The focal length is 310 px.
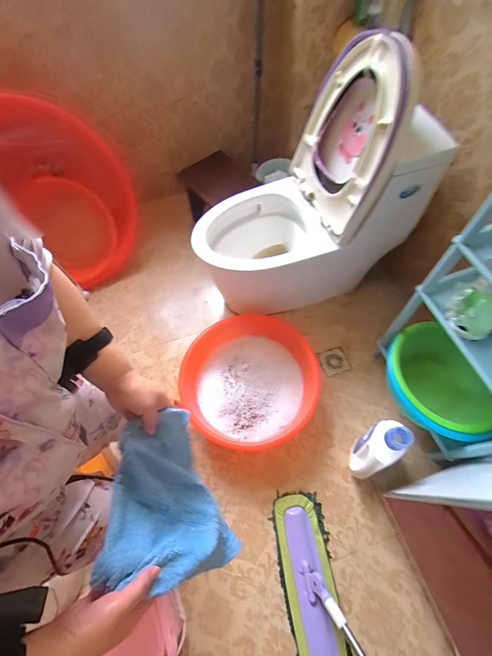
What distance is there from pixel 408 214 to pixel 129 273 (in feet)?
4.119

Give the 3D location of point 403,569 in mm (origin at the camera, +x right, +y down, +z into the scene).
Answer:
(481, 735, 938)

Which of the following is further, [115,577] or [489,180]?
[489,180]

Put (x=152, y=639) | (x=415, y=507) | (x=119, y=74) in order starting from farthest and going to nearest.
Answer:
1. (x=119, y=74)
2. (x=415, y=507)
3. (x=152, y=639)

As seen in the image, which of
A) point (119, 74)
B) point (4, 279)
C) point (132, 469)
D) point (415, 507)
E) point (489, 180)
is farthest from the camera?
point (119, 74)

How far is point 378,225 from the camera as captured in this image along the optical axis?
103.2 cm

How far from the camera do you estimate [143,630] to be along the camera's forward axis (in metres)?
0.734

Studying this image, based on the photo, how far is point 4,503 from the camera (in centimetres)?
23.8

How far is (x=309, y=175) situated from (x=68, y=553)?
1202mm

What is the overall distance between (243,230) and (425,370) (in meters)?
0.920

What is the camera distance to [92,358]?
0.417m

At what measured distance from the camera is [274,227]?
1.261 metres

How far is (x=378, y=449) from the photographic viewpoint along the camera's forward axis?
0.918m

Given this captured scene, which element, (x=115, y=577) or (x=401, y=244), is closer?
(x=115, y=577)

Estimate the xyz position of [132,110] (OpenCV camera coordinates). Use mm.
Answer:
(-492, -937, 1328)

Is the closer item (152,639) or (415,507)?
(152,639)

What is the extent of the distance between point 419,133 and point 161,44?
1.080 meters

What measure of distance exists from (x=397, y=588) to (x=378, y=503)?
0.219 metres

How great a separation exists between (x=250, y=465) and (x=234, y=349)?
43.1 cm

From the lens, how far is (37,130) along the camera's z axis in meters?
1.237

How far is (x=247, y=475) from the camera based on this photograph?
1.078 meters

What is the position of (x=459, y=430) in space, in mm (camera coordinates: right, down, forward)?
(627, 302, 905)

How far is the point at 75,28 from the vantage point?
1.088m
